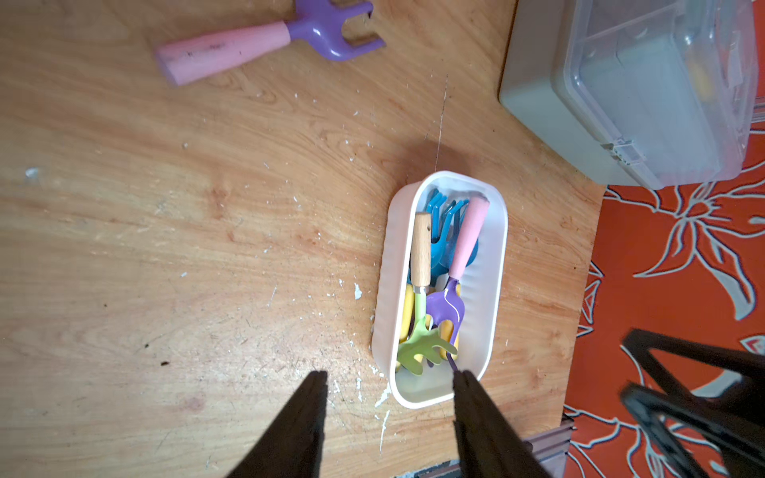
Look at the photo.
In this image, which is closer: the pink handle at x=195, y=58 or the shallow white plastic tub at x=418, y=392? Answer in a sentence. Of the pink handle at x=195, y=58 and the shallow white plastic tub at x=418, y=392, the shallower in depth is the pink handle.
